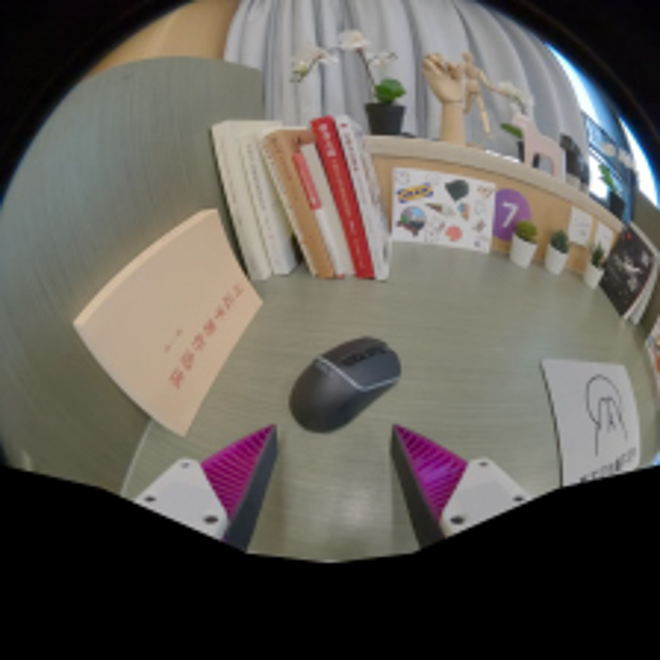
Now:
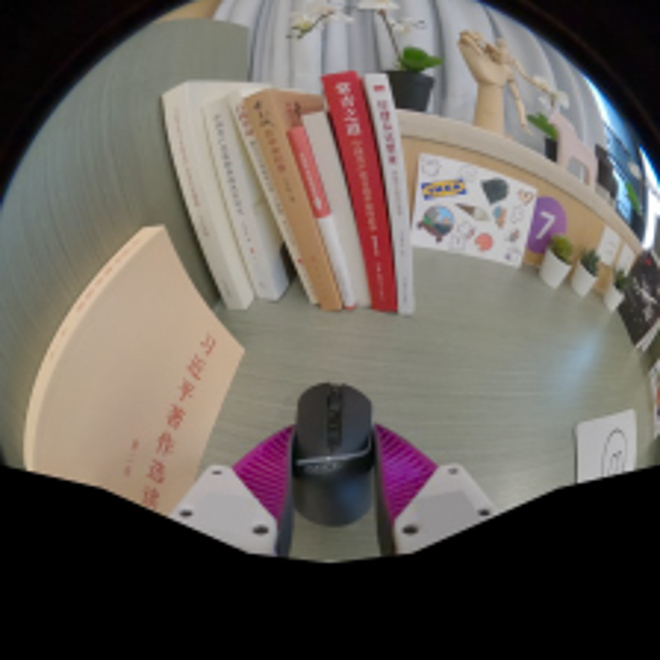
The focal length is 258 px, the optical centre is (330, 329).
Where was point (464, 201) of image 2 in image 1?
[432, 201]
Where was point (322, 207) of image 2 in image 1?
[316, 203]
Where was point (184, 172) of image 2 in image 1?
[227, 180]
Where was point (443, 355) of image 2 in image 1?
[408, 303]
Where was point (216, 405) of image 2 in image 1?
[239, 332]
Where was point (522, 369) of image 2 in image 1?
[480, 315]
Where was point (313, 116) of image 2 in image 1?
[307, 146]
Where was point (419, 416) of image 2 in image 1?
[386, 337]
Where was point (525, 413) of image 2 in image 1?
[482, 343]
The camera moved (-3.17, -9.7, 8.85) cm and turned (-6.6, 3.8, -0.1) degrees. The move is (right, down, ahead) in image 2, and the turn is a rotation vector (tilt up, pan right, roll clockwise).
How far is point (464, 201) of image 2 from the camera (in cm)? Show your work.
Match in image 1: (432, 201)
Lens distortion: too large to triangulate
Estimated depth ≈ 30.5 cm
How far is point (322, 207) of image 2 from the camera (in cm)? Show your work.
Match in image 1: (316, 203)
Lens distortion: too large to triangulate
Estimated depth ≈ 19.5 cm
